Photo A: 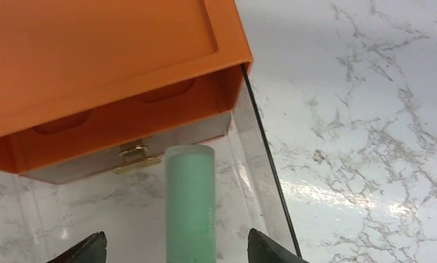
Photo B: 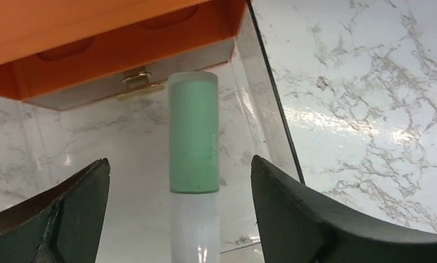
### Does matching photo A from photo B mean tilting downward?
no

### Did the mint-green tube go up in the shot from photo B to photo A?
no

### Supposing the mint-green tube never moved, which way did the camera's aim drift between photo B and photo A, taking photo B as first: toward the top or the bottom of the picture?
the top

